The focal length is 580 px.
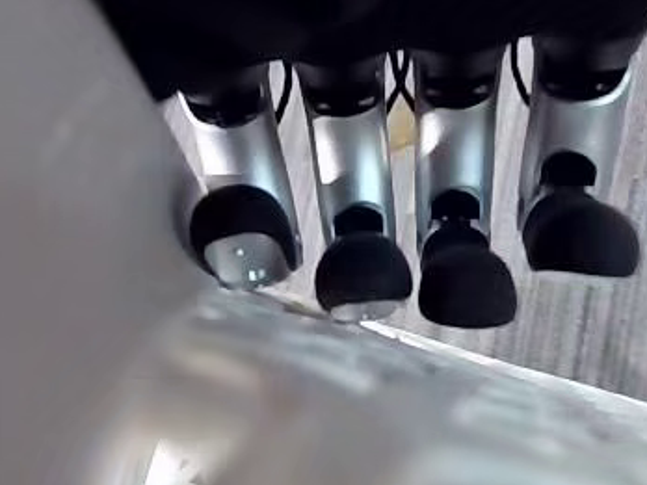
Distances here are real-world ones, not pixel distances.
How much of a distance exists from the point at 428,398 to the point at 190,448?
5.4cm

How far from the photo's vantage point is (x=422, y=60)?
12.4 centimetres

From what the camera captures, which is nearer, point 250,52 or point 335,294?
point 250,52

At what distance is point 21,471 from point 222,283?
6.2 cm

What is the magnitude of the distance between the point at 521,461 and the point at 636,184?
0.413 meters

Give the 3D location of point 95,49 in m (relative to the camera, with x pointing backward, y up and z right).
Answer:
(-0.091, 0.027, -0.033)

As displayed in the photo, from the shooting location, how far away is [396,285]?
0.141 metres

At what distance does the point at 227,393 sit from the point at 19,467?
0.129 feet

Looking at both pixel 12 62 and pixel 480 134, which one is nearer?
pixel 12 62

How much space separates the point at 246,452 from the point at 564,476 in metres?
0.064

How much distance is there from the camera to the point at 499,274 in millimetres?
129

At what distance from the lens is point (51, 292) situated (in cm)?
8.8

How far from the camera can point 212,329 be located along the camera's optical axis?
0.417 feet

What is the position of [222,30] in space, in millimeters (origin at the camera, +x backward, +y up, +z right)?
(-77, 26, -12)

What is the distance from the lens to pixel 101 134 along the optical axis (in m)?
0.096

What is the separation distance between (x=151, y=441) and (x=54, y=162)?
1.87 inches

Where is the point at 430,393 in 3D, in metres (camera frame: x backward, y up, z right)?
(-0.128, -0.034, 0.024)

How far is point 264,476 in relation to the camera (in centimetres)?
9.6

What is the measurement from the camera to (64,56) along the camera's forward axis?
88mm

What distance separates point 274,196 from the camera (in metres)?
0.138

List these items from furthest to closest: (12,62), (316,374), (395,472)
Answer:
(316,374), (395,472), (12,62)

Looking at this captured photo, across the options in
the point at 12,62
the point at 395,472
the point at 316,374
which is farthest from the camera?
the point at 316,374
